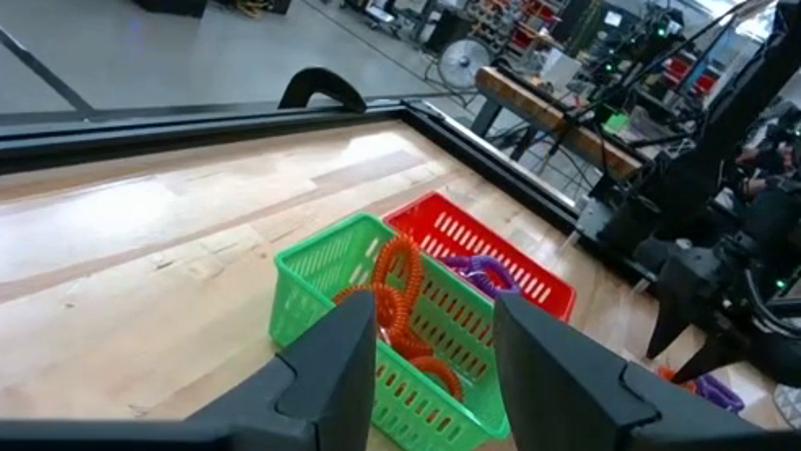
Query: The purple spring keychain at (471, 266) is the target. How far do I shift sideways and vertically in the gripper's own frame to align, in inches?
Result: 2 inches right; 4 inches down
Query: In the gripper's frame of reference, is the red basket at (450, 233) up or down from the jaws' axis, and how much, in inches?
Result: 4 inches down
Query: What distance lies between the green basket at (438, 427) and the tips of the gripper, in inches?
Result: about 7 inches
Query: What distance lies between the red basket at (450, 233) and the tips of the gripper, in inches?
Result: about 14 inches
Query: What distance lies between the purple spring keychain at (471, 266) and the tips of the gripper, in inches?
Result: about 12 inches
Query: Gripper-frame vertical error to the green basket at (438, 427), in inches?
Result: 5 inches down
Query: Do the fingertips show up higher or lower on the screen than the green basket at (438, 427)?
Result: higher
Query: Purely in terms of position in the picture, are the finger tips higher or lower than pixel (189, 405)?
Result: higher
